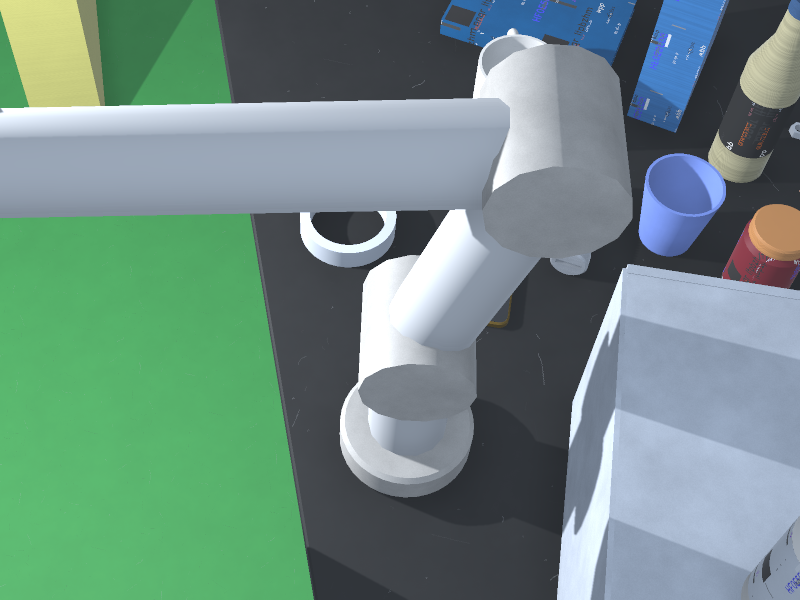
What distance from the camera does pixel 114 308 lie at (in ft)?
6.696

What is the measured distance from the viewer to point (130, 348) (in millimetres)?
1999

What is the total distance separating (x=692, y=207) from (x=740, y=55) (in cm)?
26.7

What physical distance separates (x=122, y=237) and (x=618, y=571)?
60.31 inches

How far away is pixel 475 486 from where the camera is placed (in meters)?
1.033

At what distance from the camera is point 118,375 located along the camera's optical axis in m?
1.969

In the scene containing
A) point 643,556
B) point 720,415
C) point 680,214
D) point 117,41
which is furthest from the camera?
point 117,41

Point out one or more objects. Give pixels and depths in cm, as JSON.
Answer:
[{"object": "jar", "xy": [767, 248], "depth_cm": 107.6}]

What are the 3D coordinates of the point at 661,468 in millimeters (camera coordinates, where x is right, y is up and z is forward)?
(181, -117, 811)

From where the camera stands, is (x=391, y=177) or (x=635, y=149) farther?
(x=635, y=149)

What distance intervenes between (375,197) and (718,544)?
329 millimetres

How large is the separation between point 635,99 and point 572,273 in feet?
0.765

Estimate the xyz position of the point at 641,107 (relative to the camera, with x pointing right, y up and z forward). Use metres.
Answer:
(0.262, 0.209, 1.269)

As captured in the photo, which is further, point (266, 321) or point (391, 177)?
point (266, 321)

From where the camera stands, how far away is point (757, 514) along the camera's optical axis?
0.796 metres

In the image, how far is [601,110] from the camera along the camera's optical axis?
69.5 cm

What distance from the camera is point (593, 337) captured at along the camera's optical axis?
1126 mm

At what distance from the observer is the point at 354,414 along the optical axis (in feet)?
3.366
